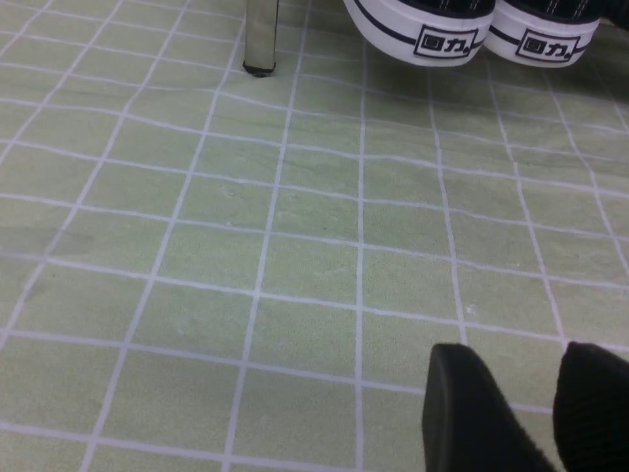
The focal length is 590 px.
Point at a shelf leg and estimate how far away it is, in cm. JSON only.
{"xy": [260, 40], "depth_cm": 39.2}
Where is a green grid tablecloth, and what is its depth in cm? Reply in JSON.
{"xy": [195, 230], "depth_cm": 29.6}
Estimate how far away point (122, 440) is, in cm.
21.7
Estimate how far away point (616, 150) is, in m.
0.395
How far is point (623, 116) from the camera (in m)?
0.429
